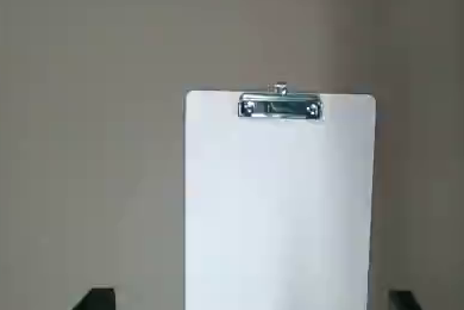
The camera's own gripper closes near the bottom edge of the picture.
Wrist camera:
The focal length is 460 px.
(1) What distance lies between the sheet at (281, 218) and the tips of the gripper?
Solution: About 15.9 inches
